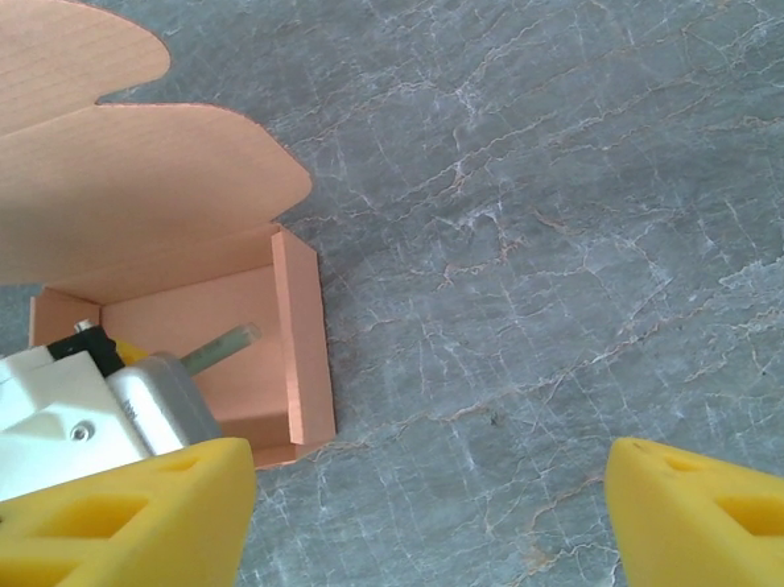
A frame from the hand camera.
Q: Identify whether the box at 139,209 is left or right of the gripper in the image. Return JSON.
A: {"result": "left"}
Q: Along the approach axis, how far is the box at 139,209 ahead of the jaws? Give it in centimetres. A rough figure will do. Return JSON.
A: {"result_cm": 14}
